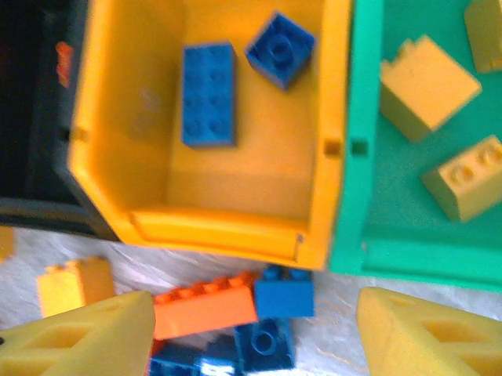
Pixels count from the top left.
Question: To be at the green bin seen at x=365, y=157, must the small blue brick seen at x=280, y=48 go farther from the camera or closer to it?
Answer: closer

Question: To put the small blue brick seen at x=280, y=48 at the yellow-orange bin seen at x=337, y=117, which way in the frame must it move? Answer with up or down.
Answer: down

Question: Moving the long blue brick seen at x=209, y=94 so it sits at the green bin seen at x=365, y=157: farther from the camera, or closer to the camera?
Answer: closer

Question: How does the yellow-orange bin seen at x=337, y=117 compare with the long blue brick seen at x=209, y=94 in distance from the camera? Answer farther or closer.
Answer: closer

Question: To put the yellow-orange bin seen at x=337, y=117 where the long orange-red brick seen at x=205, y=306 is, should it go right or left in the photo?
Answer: left

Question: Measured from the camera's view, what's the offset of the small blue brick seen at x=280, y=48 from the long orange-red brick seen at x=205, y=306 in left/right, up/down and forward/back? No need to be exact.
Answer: 2in right; 6in up; 0in forward

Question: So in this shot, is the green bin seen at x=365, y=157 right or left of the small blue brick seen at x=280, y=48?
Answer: right

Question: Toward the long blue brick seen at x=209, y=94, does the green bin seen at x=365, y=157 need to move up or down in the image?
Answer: up

